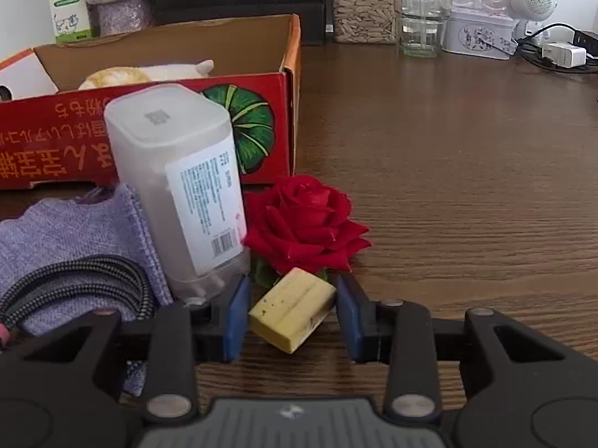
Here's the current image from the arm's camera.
Question: Find the true width of the yellow block at column 299, row 300. (in m) Number only.
Answer: 0.022

Question: What distance separates the red fabric rose from the camera? (in m) Number only.
Answer: 0.187

Question: The frosted plastic canister and the box at column 42, row 131: which of them is farther from the lens?
Answer: box

